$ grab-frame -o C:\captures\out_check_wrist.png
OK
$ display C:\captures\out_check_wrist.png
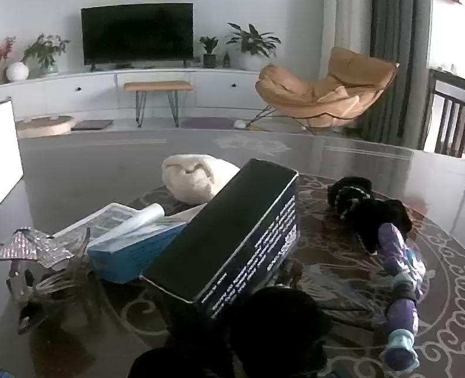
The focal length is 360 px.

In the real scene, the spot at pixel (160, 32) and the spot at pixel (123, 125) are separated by 0.83m, point to point.
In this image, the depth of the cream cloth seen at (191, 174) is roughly 0.33m.
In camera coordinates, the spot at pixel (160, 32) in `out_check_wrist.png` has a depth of 2.71m.
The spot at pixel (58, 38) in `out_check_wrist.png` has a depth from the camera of 2.63m.
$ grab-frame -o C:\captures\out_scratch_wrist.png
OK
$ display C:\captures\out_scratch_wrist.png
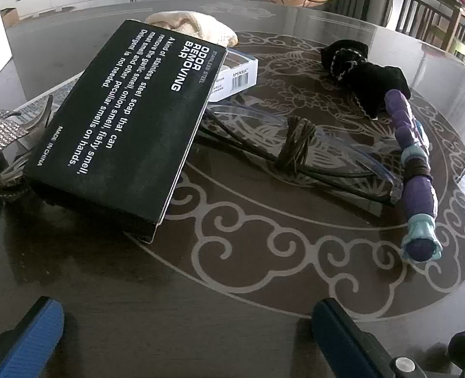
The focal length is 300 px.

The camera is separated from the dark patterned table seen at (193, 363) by 0.10m.
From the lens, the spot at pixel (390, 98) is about 0.16m away.
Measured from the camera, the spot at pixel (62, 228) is 0.13m away.
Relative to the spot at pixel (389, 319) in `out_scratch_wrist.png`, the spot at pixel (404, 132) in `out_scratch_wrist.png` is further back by 0.02m.
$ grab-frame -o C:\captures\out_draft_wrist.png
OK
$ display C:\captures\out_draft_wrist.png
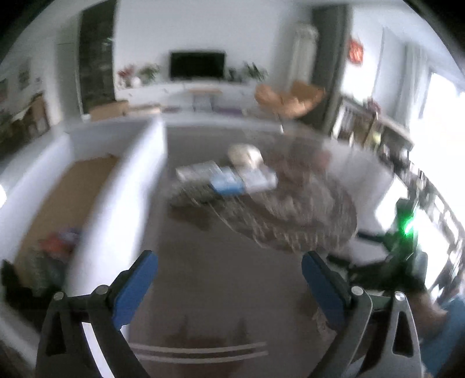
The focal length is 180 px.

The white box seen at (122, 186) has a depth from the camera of 0.20m.
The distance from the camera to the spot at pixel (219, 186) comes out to 0.32m.
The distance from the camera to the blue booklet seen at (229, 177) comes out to 0.34m.
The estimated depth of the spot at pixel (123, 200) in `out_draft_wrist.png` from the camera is 0.20m.
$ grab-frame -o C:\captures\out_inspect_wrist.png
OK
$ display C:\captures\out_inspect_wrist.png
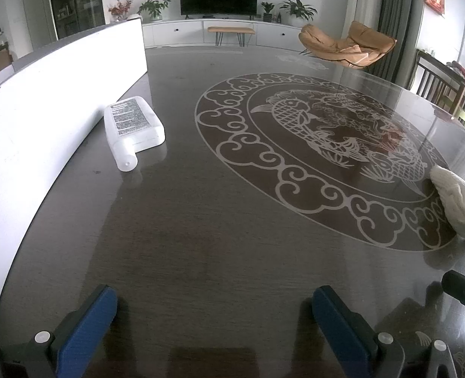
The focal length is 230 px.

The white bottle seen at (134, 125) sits 0.18m from the camera.
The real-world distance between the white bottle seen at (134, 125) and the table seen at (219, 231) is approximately 0.12m.
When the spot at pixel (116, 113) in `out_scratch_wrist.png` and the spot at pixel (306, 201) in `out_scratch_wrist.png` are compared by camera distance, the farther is the spot at pixel (306, 201) in `out_scratch_wrist.png`.
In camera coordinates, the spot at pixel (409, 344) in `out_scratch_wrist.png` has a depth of 0.11m.
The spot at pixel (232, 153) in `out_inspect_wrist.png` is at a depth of 0.19m.
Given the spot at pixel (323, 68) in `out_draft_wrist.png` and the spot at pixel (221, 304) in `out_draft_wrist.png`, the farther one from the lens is the spot at pixel (323, 68) in `out_draft_wrist.png`.
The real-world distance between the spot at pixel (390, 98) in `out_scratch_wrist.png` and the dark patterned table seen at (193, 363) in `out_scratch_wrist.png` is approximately 0.18m.
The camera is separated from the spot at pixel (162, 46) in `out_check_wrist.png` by 2.75m.
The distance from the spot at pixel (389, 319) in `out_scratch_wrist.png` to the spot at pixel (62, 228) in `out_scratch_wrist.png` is 0.17m.
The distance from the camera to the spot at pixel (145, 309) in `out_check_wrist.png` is 0.23m.
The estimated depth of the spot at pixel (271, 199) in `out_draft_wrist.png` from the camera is 0.35m.
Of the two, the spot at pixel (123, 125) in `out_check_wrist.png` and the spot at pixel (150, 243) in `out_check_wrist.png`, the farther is the spot at pixel (123, 125) in `out_check_wrist.png`.
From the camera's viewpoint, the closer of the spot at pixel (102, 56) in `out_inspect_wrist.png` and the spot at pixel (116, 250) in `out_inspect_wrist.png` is the spot at pixel (116, 250) in `out_inspect_wrist.png`.
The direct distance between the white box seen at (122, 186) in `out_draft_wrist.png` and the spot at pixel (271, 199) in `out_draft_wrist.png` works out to 0.27m.
